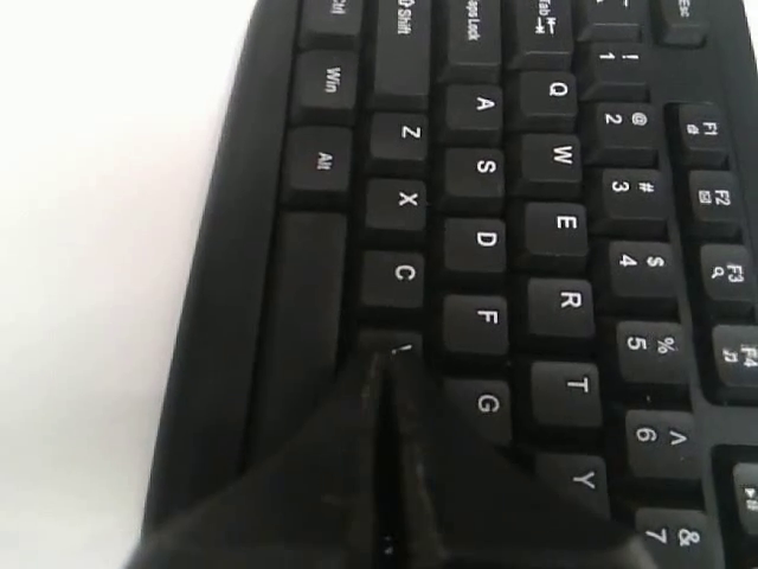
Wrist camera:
Query: Straight-line distance, gripper fingertips to the keyboard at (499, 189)?
Result: 6.2 cm.
